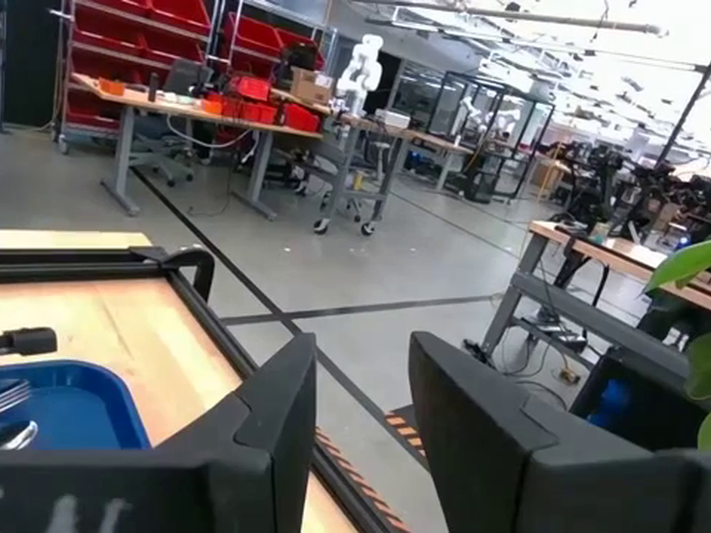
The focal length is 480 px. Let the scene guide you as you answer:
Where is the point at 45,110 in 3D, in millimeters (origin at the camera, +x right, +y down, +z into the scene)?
(-2385, -1204, 3444)

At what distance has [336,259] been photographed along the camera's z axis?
10.956ft

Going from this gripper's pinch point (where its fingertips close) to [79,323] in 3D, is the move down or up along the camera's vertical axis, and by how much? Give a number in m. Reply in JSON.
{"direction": "down", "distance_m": 0.053}

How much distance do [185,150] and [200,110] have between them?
688mm

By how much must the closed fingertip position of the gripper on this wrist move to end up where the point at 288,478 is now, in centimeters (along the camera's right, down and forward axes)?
(-1.1, 1.2, -4.3)

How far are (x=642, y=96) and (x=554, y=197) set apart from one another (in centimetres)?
122.0

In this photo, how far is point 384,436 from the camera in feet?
5.960

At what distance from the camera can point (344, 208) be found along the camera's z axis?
14.622ft

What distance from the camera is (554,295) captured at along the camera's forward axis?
236.6 centimetres

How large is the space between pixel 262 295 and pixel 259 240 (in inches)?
30.69

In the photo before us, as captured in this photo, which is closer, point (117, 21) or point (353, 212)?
point (117, 21)

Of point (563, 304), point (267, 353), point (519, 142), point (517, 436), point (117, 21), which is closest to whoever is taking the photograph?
point (517, 436)

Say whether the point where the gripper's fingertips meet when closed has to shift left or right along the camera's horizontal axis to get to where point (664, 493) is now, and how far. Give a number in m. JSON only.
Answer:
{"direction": "right", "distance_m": 0.023}

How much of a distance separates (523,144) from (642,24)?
1488mm

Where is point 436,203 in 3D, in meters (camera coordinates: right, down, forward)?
(0.934, -0.741, 5.718)

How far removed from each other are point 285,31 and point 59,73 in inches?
77.33

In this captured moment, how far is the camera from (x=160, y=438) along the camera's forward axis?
18.03 inches

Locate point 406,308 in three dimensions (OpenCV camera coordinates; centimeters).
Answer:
(30.5, 25.8, 295.8)

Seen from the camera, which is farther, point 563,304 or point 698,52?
point 698,52

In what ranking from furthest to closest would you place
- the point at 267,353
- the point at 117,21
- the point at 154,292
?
the point at 117,21, the point at 267,353, the point at 154,292

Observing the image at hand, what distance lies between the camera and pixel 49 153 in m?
3.422

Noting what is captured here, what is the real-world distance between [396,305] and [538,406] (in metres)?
2.901

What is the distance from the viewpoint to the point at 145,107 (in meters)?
2.773

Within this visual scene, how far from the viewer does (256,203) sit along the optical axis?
12.096 ft

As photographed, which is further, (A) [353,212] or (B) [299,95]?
(A) [353,212]

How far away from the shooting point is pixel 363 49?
3.346m

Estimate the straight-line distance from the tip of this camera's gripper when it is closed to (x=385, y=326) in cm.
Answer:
257.7
